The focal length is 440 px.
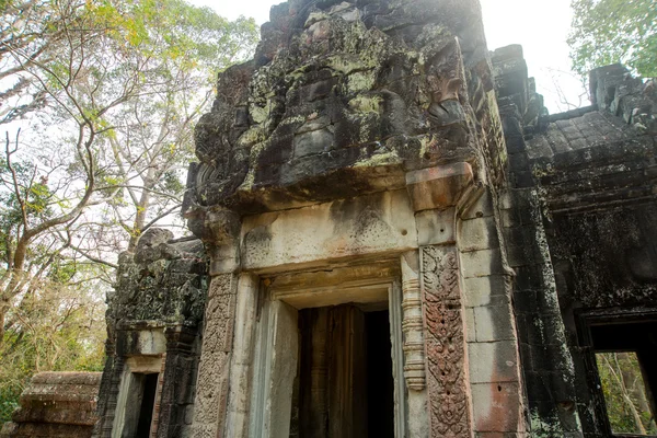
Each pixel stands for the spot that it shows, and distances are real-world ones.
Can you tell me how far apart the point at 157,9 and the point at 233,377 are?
40.3 feet

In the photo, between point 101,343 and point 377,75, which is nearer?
point 377,75

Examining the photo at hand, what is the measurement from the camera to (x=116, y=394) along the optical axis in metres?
5.36

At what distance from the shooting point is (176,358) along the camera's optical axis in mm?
4867

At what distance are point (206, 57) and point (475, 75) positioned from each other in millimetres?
13419

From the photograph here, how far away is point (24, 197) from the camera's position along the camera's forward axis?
39.3 feet

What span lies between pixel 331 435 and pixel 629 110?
5272 millimetres

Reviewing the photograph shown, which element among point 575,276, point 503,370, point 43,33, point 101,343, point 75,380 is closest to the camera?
point 503,370

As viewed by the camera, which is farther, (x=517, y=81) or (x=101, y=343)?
(x=101, y=343)

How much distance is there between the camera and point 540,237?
14.6 feet

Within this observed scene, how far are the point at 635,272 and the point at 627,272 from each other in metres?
0.06

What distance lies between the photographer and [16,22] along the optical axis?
10789mm

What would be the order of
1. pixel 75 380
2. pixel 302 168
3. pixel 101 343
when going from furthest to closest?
pixel 101 343
pixel 75 380
pixel 302 168

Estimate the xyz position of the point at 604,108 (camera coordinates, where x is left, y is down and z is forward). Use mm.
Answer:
(-3787, -1507, 5992)

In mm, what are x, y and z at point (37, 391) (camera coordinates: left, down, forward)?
(5286, 3136, 7953)

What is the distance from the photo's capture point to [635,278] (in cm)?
434

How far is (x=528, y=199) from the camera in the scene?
467 cm

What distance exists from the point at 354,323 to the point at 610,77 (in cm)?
468

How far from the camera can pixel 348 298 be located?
14.4 ft

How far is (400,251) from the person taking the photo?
359cm

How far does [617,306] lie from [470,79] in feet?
8.65

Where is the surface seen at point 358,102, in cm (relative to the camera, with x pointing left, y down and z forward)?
(-27, -103, 386)

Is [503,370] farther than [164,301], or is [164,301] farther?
[164,301]
